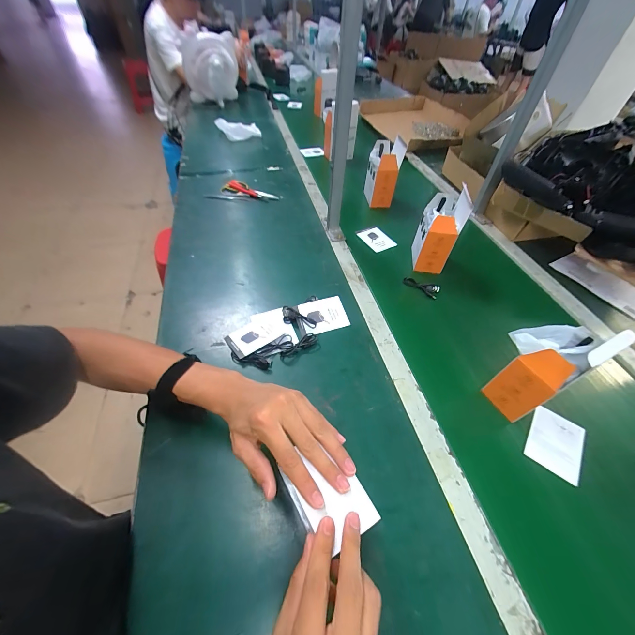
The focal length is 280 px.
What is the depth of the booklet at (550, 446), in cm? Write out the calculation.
Endpoints: (536, 407), (577, 486)
Physical size ≈ 13.9 cm
Size in the image = sqrt((577 - 536)^2 + (486 - 407)^2) = 89 px
Depth = focal length * physical size / size in the image = 280 * 13.9 / 89 = 43.7 cm
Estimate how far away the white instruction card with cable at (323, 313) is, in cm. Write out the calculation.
Endpoints: (303, 322), (345, 310)
Physical size ≈ 8.6 cm
Size in the image = sqrt((345 - 303)^2 + (322 - 310)^2) = 44 px
Depth = focal length * physical size / size in the image = 280 * 8.6 / 44 = 54.7 cm
